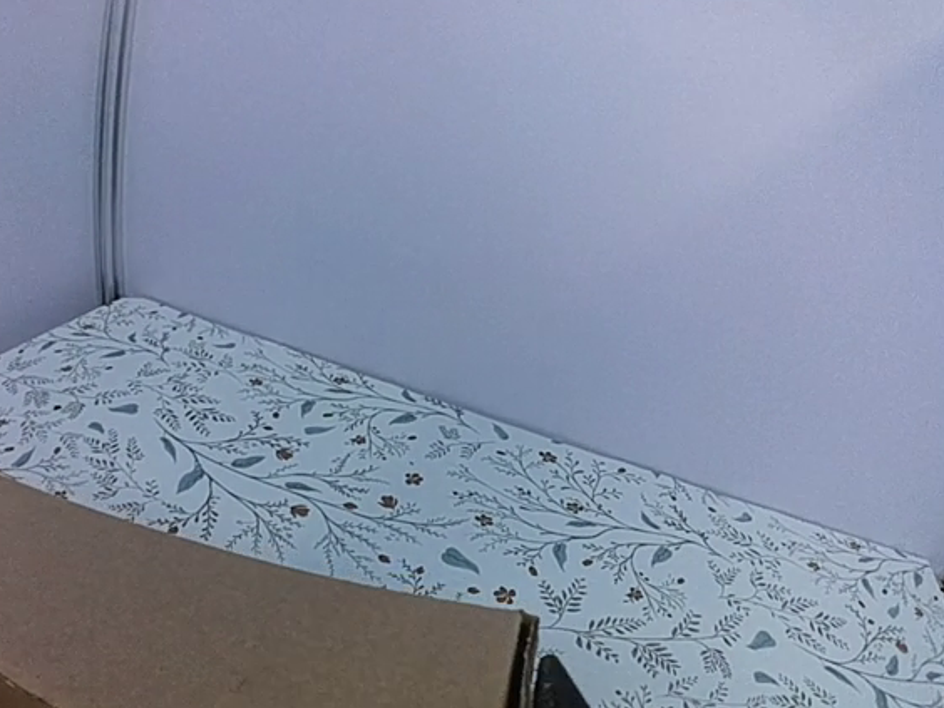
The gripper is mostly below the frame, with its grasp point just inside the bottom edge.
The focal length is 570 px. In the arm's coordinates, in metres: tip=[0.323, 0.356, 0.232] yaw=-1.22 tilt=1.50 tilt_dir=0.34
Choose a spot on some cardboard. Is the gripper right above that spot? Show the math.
Cardboard: at (109, 653)
Spot straight below the gripper: (466, 680)
Error right in the image ≈ -0.060 m
Error up in the image ≈ -0.013 m, after correcting for the viewing angle (in raw pixels, the point is above the landing spot)
Image right, in the arm's axes = (cos(yaw), sin(yaw)) = (cos(-1.22), sin(-1.22)) = (0.344, -0.939)
Image up, in the arm's axes = (-sin(yaw), cos(yaw)) = (0.939, 0.344)
Move = error right × image right + error up × image up = -0.060 × (0.344, -0.939) + (-0.013) × (0.939, 0.344) = (-0.033, 0.052) m
Goal = tip + move = (0.323, 0.356) + (-0.033, 0.052) = (0.290, 0.408) m
Distance to move = √((-0.033)² + 0.052²) = 0.062 m
Lined up (within 0.02 m)? 0.062 ≥ 0.02, so no
